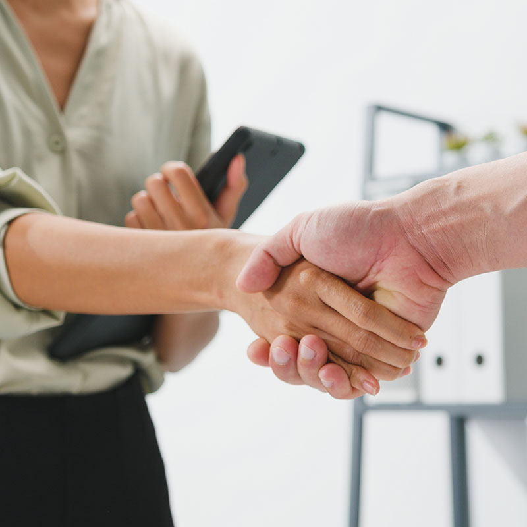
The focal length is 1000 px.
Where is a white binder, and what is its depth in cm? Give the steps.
Position in the image: (482, 340)
Edges: (481, 403), (482, 275)
Span in pixels = sqrt((482 - 481)^2 + (403 - 275)^2) = 128 px
True span ≈ 23.0 cm
Distance from the camera = focal length * true span / span in pixels = 1000 * 23.0 / 128 = 179.7 cm
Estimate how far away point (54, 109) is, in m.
1.046
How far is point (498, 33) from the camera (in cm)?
227.1
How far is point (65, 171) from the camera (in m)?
1.050
